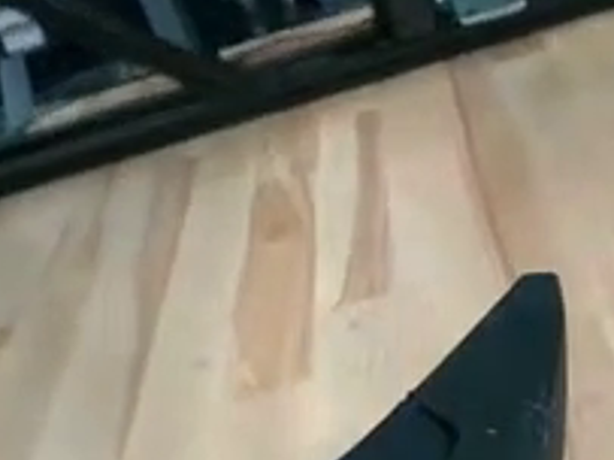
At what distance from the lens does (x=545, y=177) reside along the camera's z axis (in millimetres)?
551

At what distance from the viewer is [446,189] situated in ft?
1.919

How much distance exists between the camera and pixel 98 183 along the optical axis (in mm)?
792

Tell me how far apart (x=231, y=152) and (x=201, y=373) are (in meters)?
0.268

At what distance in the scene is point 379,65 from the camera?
2.516ft

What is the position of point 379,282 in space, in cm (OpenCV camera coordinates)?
(4.0, 2.7, 52.4)

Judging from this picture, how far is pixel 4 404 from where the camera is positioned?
563 millimetres

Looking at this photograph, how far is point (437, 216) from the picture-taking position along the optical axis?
0.560 m

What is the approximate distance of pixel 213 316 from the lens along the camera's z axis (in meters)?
0.563

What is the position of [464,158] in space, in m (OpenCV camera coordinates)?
(0.098, -0.044, 0.606)

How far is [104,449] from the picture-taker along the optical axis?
49.3 centimetres

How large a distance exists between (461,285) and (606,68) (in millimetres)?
241

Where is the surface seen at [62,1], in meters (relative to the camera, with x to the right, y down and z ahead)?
(-0.171, -0.166, 0.756)

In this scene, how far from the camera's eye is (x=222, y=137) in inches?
30.82

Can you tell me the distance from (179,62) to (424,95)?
0.632 feet
